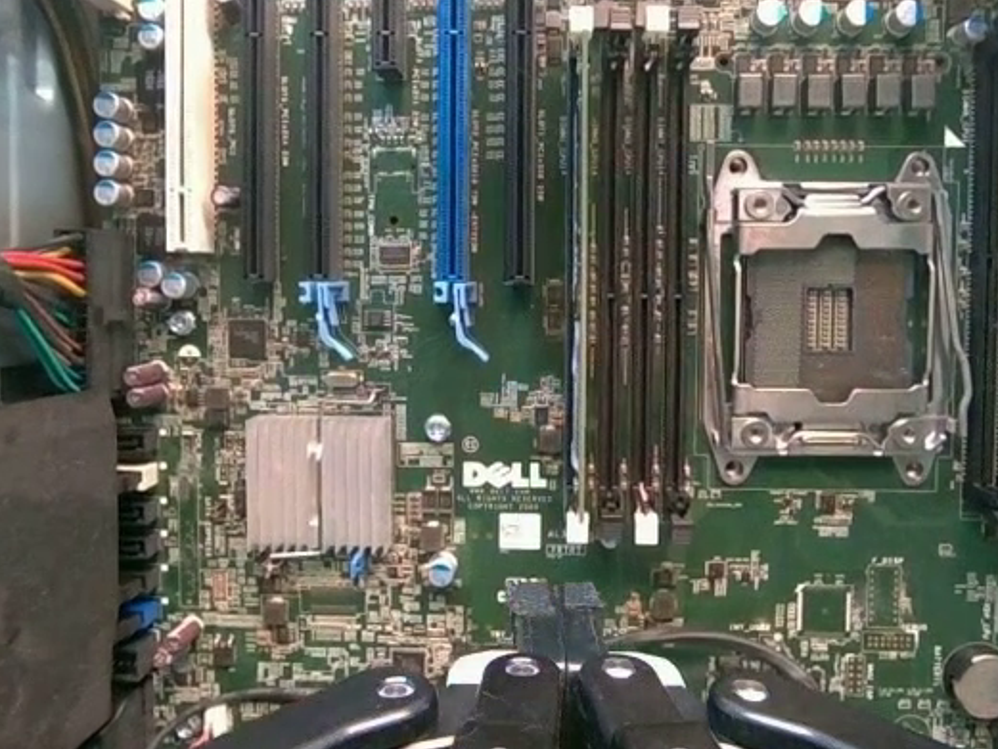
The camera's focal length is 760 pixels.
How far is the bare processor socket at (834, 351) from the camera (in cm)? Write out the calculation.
Actual span ≈ 8.4 cm
Endpoints: (833, 454), (836, 182)
Span in pixels = √((836 - 833)² + (454 - 182)²) = 272 px
Depth = focal length · actual span / span in pixels = 760 · 8.4 / 272 = 23.5 cm
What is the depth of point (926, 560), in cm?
23.9
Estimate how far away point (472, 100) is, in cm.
23.9
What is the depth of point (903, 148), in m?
0.235
